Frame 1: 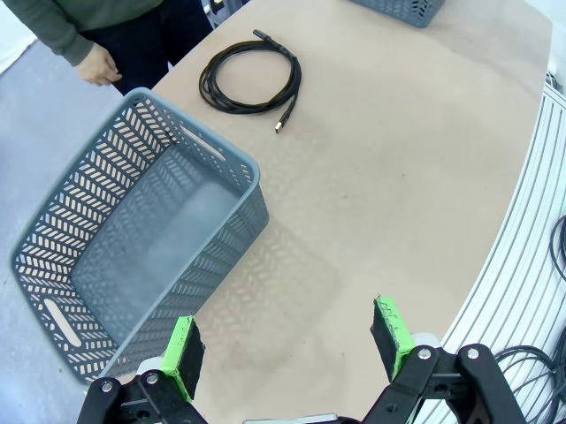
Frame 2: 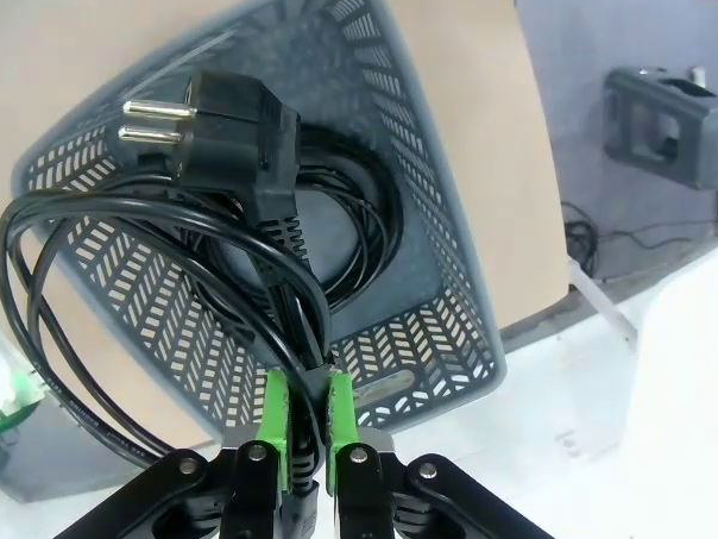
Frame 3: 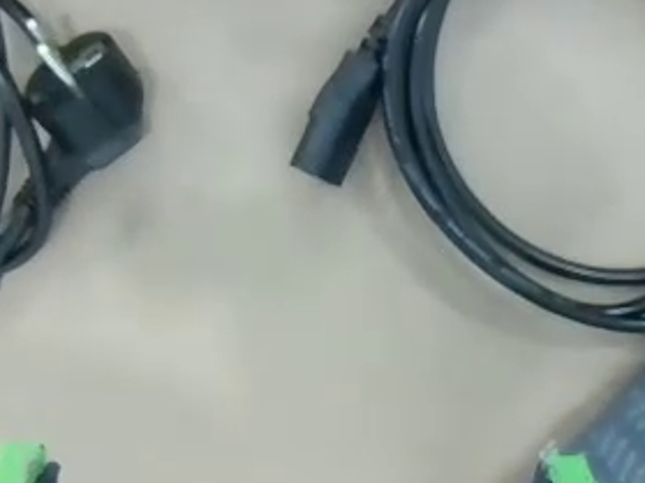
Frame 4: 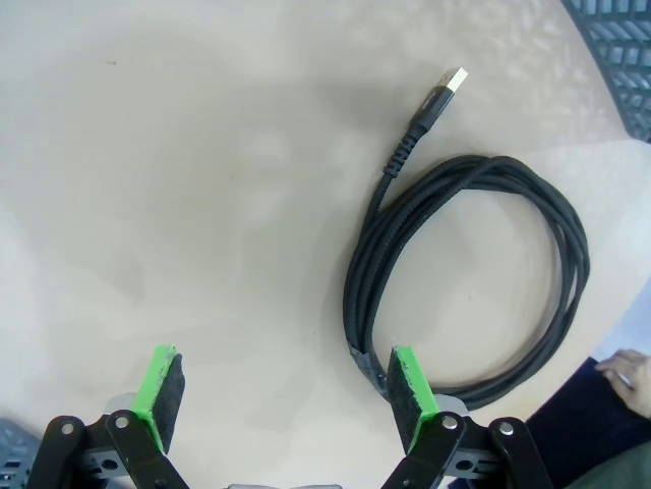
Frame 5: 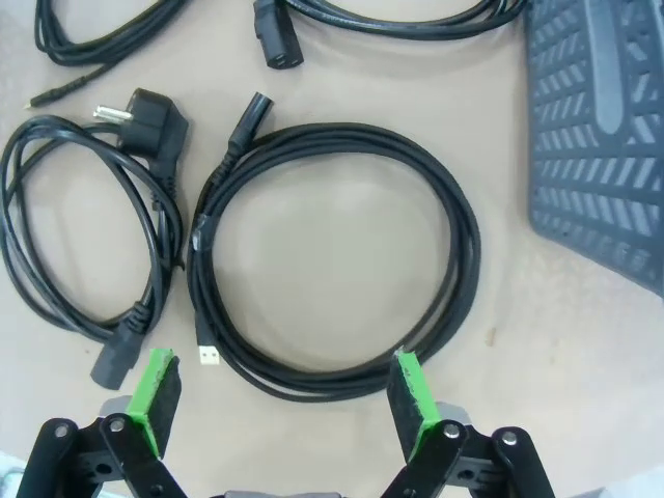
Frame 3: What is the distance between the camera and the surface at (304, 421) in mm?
Roughly 316mm from the viewpoint.
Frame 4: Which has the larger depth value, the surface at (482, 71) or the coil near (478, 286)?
The coil near (478, 286) is further.
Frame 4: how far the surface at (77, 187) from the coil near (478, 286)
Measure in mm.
That's roughly 210mm.
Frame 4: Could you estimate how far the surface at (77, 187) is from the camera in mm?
It's 137mm away.
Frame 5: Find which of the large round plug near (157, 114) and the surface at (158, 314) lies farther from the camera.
The surface at (158, 314) is the more distant one.
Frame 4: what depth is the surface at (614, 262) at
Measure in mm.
It's roughly 216mm from the lens.
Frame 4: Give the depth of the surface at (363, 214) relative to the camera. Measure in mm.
The surface at (363, 214) sits about 167mm away.
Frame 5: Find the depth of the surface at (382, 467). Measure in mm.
Depth: 252mm.
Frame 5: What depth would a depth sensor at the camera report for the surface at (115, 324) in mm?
Roughly 221mm from the viewpoint.
